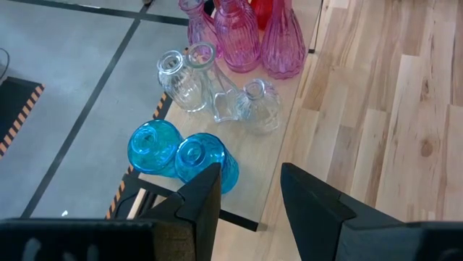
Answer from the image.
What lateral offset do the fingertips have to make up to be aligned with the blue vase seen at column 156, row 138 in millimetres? left 101 mm
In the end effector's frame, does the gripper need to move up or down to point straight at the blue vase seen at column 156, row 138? down
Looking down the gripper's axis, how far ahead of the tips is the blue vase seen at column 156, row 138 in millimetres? 161 mm
